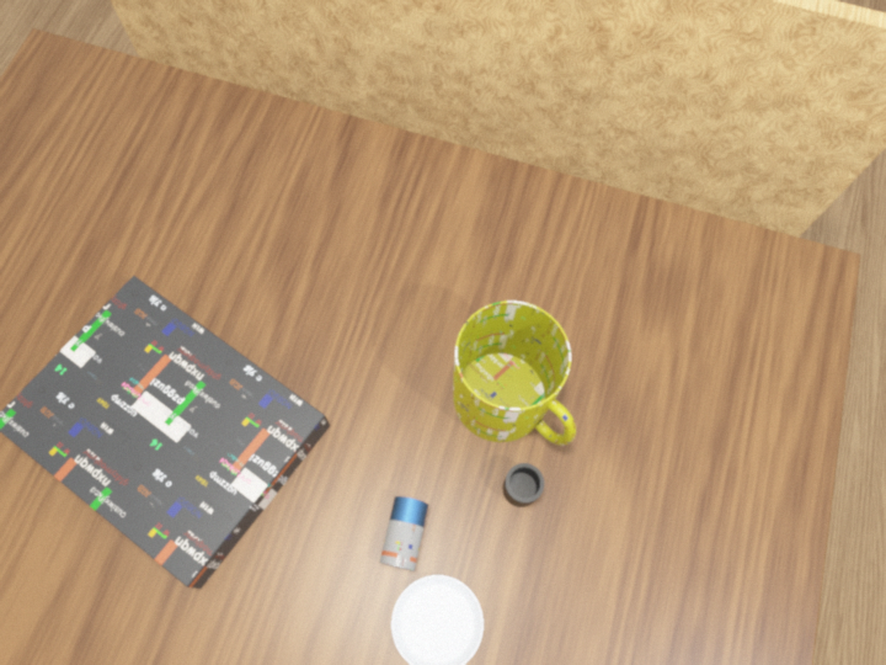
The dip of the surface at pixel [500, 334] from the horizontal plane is 89°.
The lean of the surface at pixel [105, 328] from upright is 90°.
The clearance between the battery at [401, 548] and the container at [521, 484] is 73 millimeters.
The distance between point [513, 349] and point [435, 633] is 279 millimeters.
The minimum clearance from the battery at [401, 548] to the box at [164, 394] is 96 millimeters.
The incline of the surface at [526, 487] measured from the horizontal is 0°.
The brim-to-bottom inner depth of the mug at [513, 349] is 127 millimeters.
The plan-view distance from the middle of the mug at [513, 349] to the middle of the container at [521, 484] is 94 millimeters.
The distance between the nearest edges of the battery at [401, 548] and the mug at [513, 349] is 84 millimeters.
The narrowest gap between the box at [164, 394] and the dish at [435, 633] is 153 millimeters.
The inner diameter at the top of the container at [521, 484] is 29 millimeters.
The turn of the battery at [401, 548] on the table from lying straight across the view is 78°.
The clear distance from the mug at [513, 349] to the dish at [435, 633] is 135 millimeters.
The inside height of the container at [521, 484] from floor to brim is 28 millimeters.
